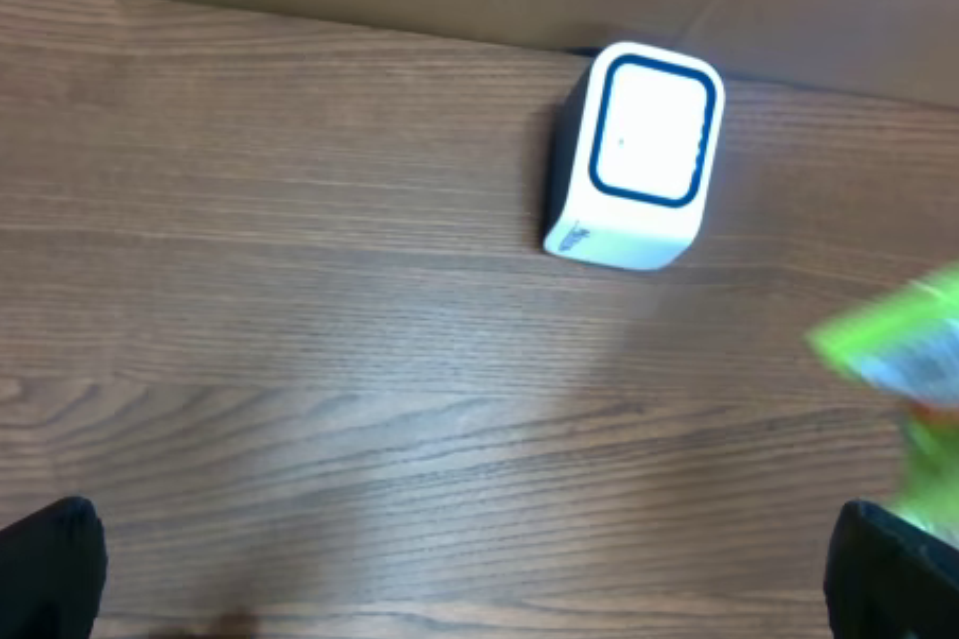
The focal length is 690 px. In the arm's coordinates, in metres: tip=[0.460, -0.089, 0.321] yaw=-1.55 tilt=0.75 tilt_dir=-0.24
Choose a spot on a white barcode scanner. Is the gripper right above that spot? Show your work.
White barcode scanner: pixel (635, 136)
Where the gripper would land: (322, 495)
Offset right in the image: about 0.170 m
Offset up in the image: about 0.210 m
Image right, in the arm's axes = (cos(yaw), sin(yaw)) = (cos(-1.55), sin(-1.55)) = (0.021, -1.000)
Image up, in the arm's axes = (-sin(yaw), cos(yaw)) = (1.000, 0.021)
Move = offset right * image right + offset up * image up = 0.170 * (0.021, -1.000) + 0.210 * (1.000, 0.021) = (0.214, -0.166) m
New position = tip + move = (0.460, -0.089) + (0.214, -0.166) = (0.674, -0.255) m
Length of the move = sqrt(0.214^2 + (-0.166)^2) = 0.271 m
Lined up (within 0.02 m)? 0.271 >= 0.02, so no
